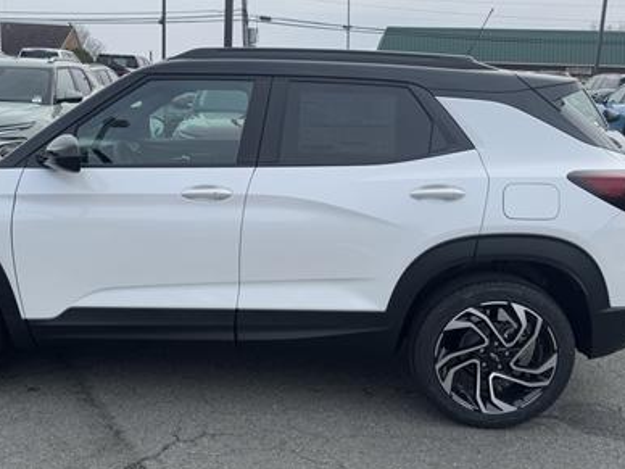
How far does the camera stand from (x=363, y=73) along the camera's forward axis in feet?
13.5

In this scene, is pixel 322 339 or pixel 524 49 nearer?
pixel 322 339

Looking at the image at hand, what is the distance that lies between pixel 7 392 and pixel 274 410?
4.74ft

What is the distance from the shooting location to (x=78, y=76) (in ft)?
37.5

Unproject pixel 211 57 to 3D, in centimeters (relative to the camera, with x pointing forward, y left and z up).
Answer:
(430, 54, 94)

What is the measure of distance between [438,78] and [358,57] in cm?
48

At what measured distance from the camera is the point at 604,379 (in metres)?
4.91

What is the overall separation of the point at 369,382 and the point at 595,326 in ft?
4.10

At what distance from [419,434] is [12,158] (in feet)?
8.06

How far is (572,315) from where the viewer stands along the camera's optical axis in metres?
4.23

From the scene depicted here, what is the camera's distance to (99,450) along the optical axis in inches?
144

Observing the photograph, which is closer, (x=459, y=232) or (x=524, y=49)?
(x=459, y=232)

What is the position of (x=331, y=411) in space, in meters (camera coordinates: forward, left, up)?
(4.21, -0.10, -0.92)

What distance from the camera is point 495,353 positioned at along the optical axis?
4067mm

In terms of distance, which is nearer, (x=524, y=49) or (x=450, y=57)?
(x=450, y=57)

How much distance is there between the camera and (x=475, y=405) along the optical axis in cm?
409

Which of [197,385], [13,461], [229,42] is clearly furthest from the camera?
[229,42]

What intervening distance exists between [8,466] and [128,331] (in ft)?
2.88

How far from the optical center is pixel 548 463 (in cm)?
382

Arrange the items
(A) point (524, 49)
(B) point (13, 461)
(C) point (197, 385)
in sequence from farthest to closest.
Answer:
(A) point (524, 49)
(C) point (197, 385)
(B) point (13, 461)

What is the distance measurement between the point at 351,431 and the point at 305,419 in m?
0.25

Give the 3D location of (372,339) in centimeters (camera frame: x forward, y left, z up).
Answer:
(408, -30, -53)

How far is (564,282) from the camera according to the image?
413 centimetres
